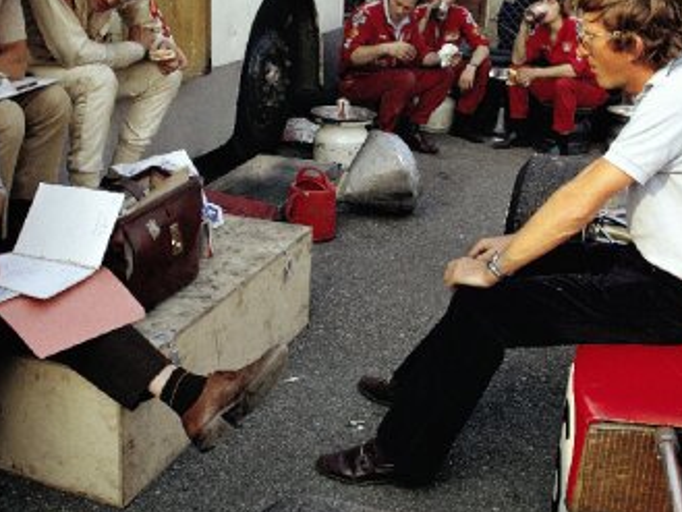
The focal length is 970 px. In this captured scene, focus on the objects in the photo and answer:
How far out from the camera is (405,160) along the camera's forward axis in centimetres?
494

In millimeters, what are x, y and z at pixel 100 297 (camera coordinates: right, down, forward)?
(-632, 109, 2509)

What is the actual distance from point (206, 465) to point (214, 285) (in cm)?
57

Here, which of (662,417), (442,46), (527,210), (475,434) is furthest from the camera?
(442,46)

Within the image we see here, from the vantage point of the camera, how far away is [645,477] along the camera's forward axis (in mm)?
2062

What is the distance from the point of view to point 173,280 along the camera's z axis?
2.90 m

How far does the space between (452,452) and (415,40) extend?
4094 millimetres

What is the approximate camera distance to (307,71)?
6.44m

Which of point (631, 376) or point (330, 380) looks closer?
point (631, 376)

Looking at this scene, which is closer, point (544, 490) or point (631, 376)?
point (631, 376)

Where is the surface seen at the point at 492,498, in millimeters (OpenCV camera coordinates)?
(415, 670, 2771)

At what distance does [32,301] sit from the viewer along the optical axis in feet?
7.89

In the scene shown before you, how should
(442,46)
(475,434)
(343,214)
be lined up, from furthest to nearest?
(442,46)
(343,214)
(475,434)

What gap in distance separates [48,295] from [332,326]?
1.55 m

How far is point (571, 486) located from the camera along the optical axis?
7.03 ft

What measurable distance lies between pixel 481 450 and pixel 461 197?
2.74 m

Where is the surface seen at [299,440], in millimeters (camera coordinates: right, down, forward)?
(-129, 559, 2975)

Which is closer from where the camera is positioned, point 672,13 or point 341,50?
point 672,13

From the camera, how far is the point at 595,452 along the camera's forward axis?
2.07 metres

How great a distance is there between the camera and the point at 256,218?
3836 millimetres

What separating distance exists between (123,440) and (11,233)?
0.88 m

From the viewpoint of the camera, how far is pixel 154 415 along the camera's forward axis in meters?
2.62

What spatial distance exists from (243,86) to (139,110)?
1.53 metres
